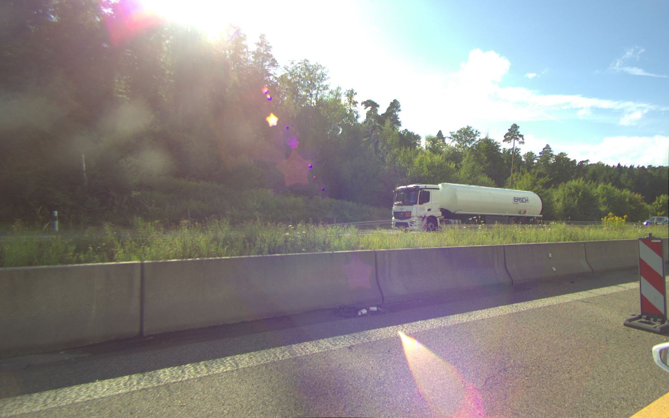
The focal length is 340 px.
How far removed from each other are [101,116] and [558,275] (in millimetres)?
48500

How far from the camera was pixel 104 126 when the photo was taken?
1640 inches

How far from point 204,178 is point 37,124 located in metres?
14.3

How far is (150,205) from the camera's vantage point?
23321 millimetres

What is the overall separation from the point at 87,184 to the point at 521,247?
24453mm

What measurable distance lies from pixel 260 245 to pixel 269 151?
39.0m

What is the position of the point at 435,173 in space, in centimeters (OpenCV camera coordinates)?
(966, -354, 3354)

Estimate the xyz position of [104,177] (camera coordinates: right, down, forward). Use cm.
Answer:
(-1518, -214, 2239)

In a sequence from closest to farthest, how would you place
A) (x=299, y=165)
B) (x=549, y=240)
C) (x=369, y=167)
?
(x=549, y=240)
(x=299, y=165)
(x=369, y=167)

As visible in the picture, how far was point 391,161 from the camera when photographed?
56163 mm

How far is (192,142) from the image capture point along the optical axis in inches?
1393

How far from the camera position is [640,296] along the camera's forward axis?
493 centimetres

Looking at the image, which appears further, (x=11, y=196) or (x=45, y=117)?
(x=45, y=117)

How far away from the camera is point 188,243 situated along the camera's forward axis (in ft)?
15.7

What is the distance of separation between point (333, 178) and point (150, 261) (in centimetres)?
5312

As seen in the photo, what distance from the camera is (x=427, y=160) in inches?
1359

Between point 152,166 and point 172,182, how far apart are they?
539 centimetres

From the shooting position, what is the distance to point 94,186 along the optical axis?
21.9 m

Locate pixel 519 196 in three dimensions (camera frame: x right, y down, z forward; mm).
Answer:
(14151, -1126, 26603)

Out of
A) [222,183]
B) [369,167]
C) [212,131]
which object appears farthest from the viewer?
[369,167]

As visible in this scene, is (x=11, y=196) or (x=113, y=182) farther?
(x=113, y=182)

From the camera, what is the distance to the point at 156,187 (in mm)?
26416

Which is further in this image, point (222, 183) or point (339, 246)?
point (222, 183)
